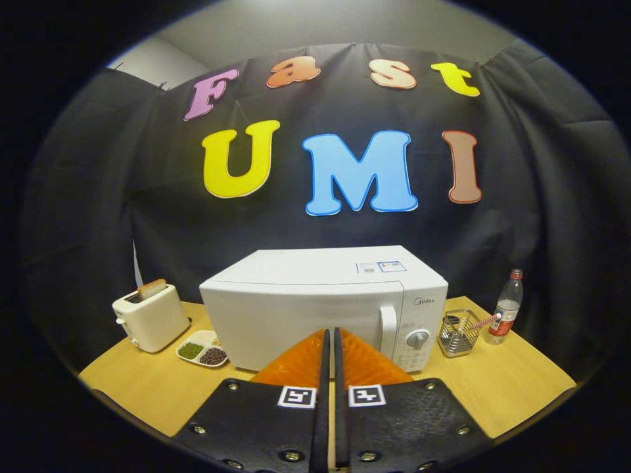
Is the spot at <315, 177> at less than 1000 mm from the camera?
Yes

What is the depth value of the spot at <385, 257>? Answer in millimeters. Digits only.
411

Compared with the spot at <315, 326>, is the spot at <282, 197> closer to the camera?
No

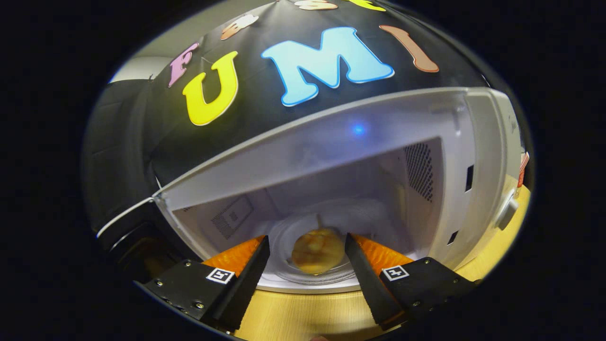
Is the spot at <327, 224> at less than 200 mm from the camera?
No

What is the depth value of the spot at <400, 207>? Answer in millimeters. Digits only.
180

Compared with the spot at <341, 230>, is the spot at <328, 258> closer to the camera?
Yes

